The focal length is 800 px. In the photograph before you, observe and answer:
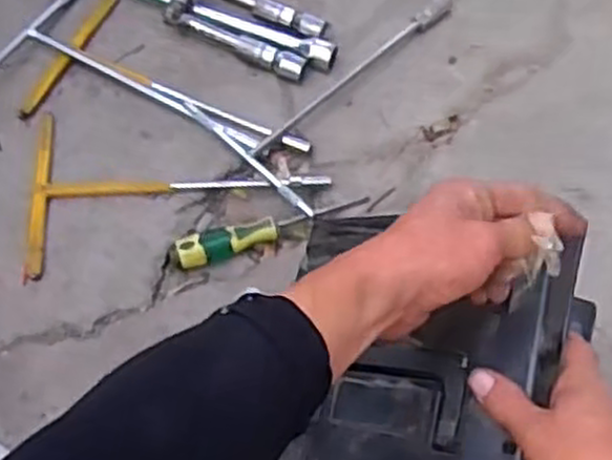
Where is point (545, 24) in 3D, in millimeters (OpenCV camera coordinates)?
(253, -215, 869)

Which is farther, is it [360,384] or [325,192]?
[325,192]

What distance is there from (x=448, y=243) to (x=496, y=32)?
493mm

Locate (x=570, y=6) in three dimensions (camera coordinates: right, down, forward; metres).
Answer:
(0.282, -0.236, 0.877)

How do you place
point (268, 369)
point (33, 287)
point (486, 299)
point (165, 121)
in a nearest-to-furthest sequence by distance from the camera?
point (268, 369) → point (486, 299) → point (33, 287) → point (165, 121)

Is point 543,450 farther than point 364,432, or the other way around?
point 364,432

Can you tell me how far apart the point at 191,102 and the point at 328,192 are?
6.58 inches

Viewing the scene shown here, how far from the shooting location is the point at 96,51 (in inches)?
33.70

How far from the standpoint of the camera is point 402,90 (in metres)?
0.832

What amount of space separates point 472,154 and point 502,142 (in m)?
0.034

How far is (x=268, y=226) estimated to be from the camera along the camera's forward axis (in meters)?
0.757

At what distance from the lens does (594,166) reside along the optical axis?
0.791 meters

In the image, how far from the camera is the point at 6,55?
33.19 inches

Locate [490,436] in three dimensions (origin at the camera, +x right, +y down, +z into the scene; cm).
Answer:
(11.2, 12.5, 47.6)

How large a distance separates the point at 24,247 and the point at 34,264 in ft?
0.065

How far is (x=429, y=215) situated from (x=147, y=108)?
45.3 cm

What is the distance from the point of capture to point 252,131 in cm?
80.2

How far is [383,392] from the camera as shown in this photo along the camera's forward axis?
524 millimetres

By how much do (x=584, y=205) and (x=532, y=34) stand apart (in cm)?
20.3

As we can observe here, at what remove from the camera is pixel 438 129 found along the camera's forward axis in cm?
81.4

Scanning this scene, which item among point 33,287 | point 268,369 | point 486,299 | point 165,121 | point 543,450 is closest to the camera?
point 268,369

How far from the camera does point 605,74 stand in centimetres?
83.9

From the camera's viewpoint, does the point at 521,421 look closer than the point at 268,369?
No
